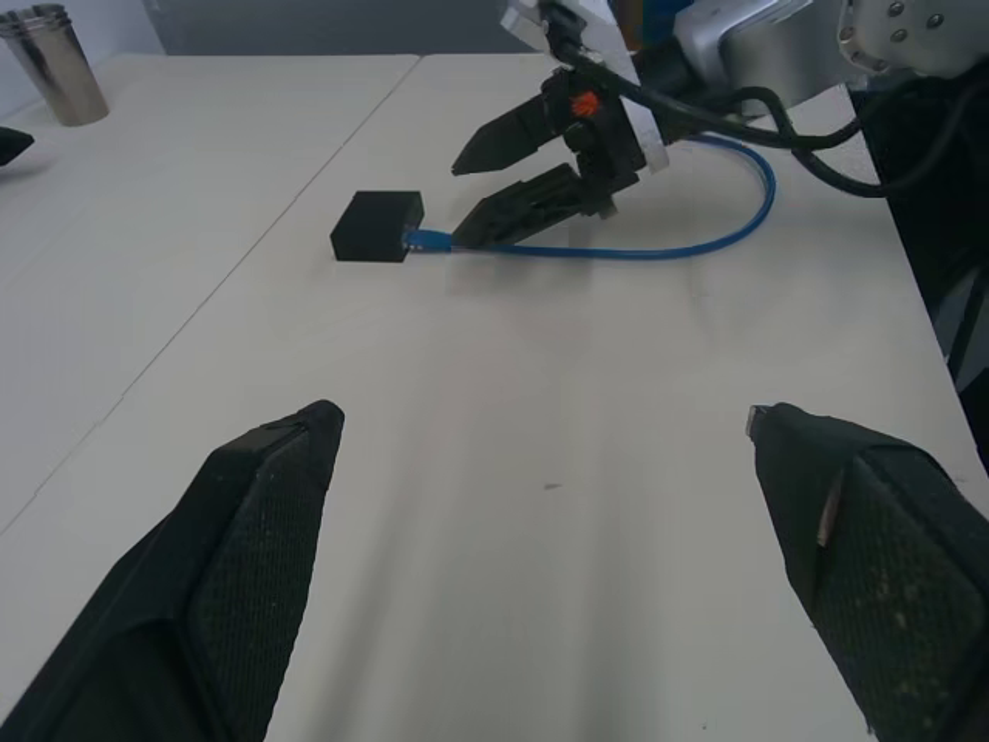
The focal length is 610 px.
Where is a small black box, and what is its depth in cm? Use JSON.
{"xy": [368, 232], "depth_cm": 37.6}
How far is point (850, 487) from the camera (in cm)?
7.2
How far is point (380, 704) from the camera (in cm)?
19.2
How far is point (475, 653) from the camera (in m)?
0.202
